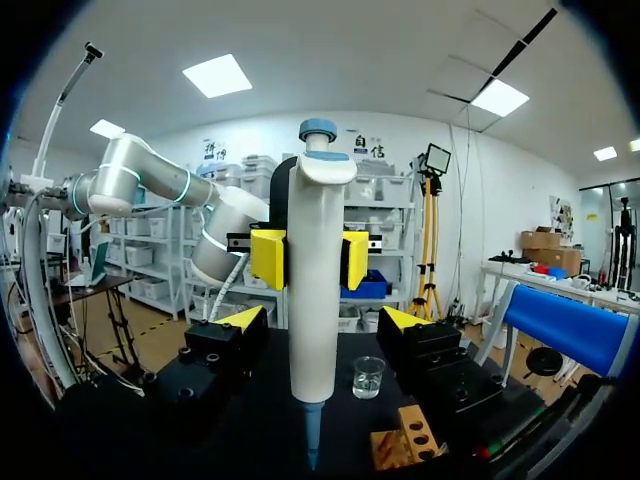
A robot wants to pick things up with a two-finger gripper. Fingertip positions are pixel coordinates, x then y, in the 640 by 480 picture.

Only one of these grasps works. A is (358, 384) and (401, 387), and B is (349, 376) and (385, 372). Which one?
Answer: B

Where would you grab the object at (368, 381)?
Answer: [[347, 373], [387, 376]]

